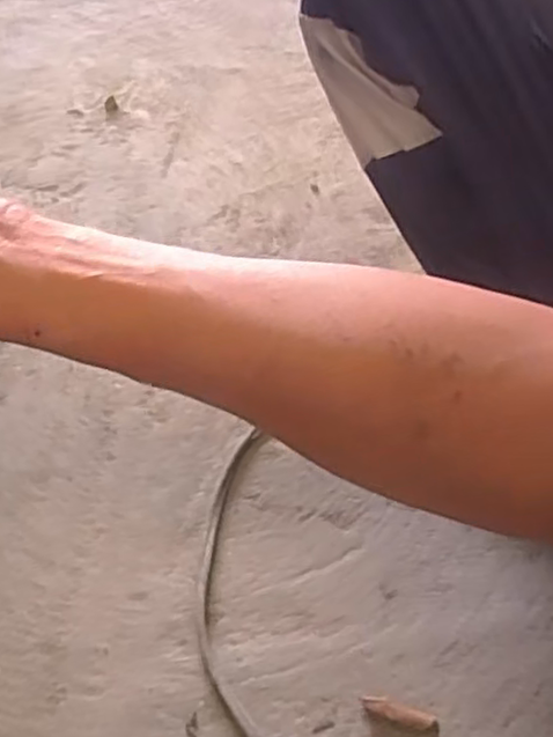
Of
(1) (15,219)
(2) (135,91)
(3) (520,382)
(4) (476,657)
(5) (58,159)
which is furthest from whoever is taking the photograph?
(2) (135,91)

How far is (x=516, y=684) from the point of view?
22.42 inches

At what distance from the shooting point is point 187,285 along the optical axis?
30.6 centimetres

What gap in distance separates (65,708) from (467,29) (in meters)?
0.53

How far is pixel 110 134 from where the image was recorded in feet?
3.44

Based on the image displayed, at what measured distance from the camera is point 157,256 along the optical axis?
0.32 metres

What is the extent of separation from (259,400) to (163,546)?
0.38 meters

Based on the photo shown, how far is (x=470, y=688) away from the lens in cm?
56.7

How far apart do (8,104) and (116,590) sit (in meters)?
0.79

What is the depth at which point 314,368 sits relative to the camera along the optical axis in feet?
0.95

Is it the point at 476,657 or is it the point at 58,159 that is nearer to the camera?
the point at 476,657

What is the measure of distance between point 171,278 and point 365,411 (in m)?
0.09

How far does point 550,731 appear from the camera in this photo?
0.55 meters

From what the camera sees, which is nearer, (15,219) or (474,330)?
(474,330)

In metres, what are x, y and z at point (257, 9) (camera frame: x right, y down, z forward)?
(-0.033, -0.603, 1.295)

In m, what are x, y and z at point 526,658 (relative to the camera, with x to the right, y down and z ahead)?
(0.186, 0.216, 0.583)

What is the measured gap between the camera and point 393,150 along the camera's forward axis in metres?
0.51

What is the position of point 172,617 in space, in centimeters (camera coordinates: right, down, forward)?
(-8.1, 19.4, 60.1)

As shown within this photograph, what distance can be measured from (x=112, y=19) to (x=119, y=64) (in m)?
0.18

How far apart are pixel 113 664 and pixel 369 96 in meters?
0.45

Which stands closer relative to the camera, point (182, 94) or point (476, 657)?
point (476, 657)

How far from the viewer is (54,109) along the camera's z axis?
1114 mm

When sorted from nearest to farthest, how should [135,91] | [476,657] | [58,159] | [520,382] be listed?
[520,382] < [476,657] < [58,159] < [135,91]
